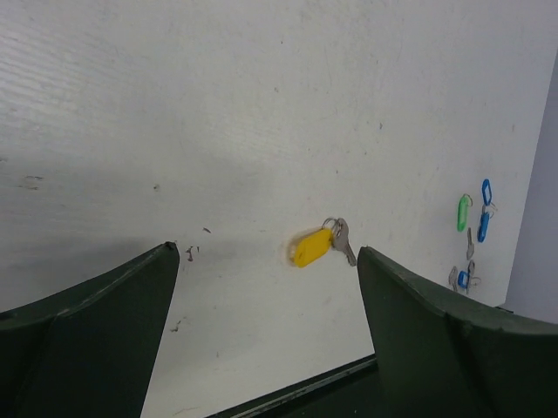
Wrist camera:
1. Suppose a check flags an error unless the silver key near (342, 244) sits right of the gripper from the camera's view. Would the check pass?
yes
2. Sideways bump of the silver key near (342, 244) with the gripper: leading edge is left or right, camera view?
right
